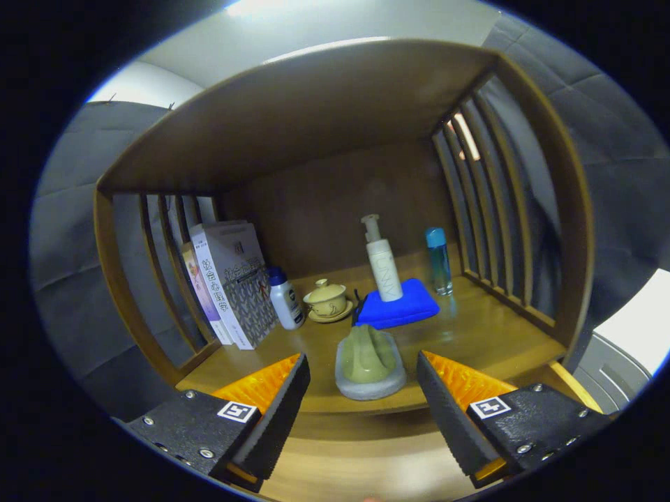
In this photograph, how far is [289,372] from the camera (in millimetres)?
114

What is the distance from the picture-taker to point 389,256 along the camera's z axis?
1.334 ft

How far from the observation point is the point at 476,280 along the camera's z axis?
37.1cm

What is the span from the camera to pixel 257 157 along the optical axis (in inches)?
14.81

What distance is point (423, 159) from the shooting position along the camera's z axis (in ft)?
1.46

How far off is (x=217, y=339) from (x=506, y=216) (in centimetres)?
55.3

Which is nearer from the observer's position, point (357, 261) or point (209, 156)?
point (209, 156)

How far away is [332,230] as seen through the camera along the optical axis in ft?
1.67

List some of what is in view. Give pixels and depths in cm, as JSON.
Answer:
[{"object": "blue cloth", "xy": [398, 307], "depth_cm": 35.8}, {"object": "books", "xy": [228, 285], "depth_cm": 35.9}]

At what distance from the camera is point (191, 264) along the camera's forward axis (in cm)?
37.6

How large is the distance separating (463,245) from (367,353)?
329 millimetres

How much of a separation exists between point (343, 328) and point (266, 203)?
37.5 cm

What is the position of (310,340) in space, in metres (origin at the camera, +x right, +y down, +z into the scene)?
(-0.043, 0.169, 0.352)

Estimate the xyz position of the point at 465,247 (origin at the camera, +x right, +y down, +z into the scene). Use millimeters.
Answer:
(257, -11, 400)

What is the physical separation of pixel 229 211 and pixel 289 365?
0.54 m

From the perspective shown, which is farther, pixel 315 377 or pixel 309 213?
pixel 309 213

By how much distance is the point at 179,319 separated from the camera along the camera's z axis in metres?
0.32
